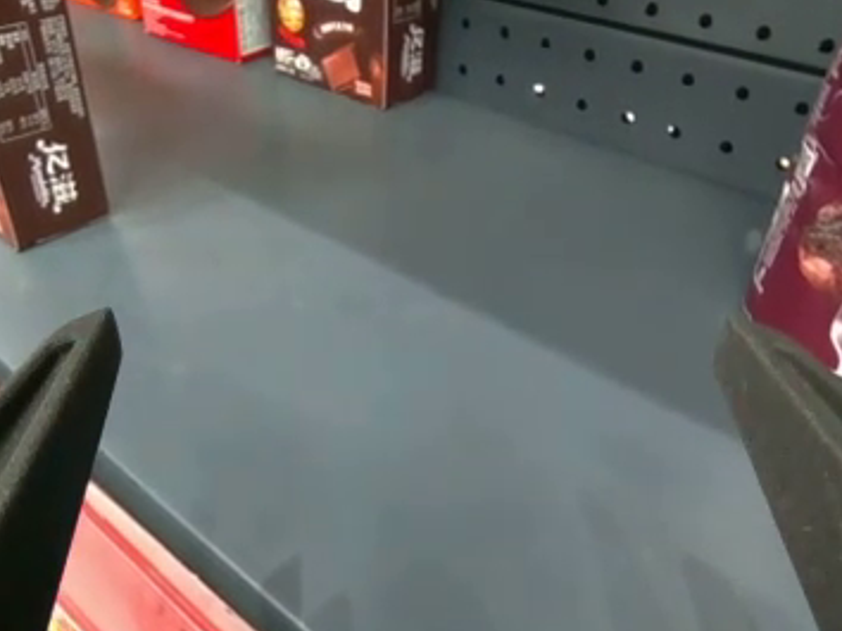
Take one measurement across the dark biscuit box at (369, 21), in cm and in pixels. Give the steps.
Actual size ≈ 9.7 cm
Endpoints: (274, 21), (436, 21)
Size in the image = 436 - 274 = 162 px
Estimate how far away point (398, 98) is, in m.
0.459
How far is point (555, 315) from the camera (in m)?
0.313
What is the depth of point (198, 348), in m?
0.294
